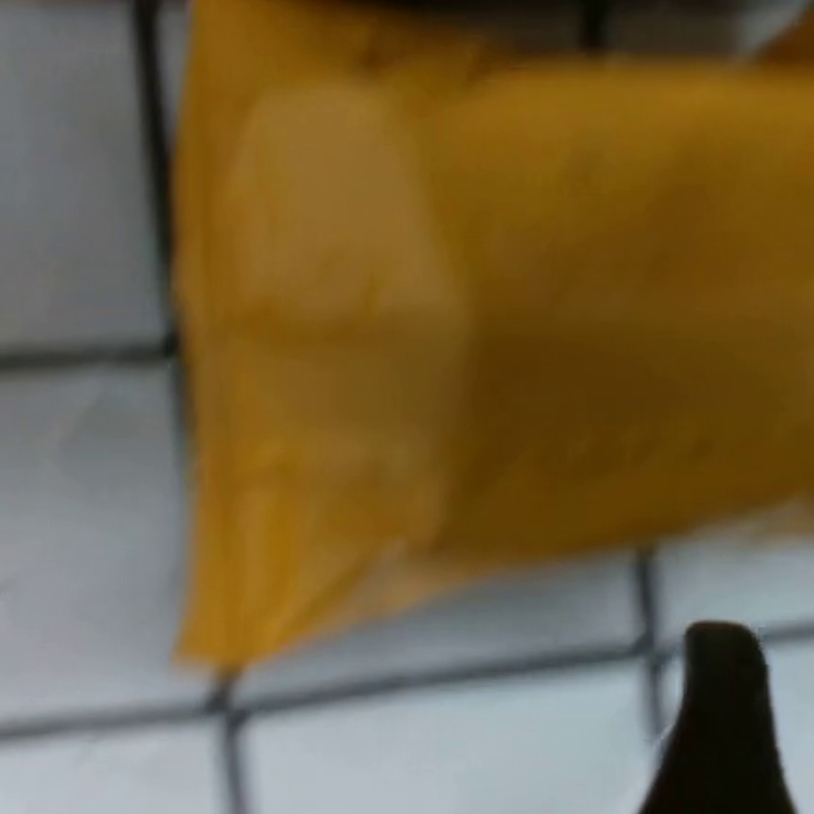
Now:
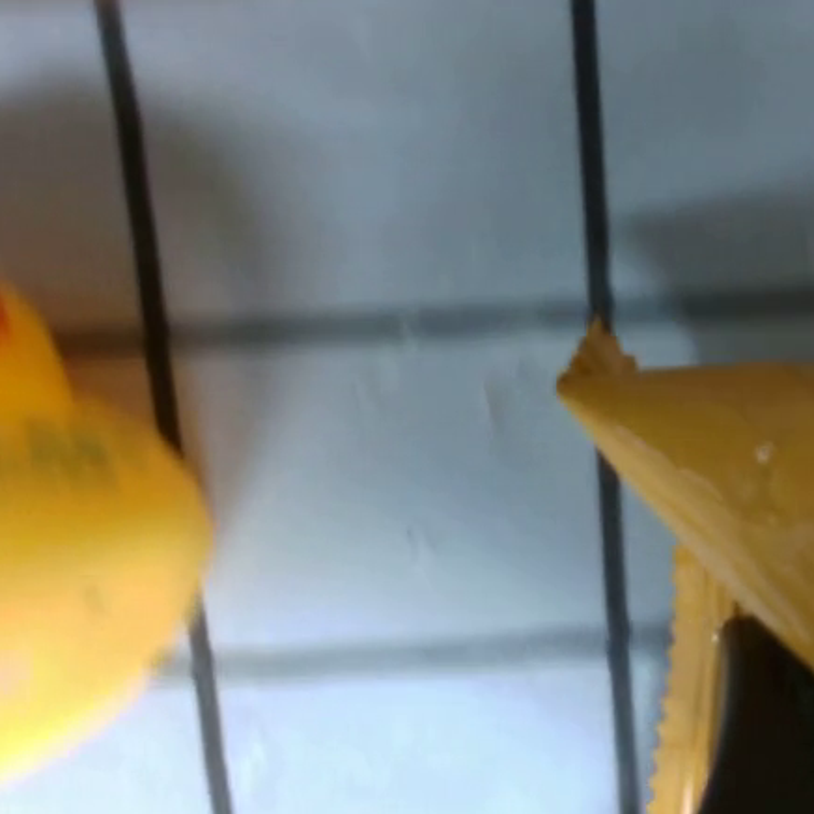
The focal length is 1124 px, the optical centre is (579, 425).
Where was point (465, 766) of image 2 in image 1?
out of view
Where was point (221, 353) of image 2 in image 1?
out of view
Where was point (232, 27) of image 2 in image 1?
out of view
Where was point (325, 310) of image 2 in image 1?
out of view
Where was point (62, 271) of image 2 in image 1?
out of view
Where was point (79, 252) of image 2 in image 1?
out of view
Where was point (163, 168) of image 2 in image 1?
out of view
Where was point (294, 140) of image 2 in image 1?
out of view
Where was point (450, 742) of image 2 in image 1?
out of view
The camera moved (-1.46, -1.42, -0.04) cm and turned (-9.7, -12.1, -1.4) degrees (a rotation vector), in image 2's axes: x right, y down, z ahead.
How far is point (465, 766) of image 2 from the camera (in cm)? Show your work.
Same point in image 1: out of view, so can't triangulate
Estimated depth ~ 13.8 cm
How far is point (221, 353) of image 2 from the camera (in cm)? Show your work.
Same point in image 1: out of view, so can't triangulate
Estimated depth ~ 12.7 cm
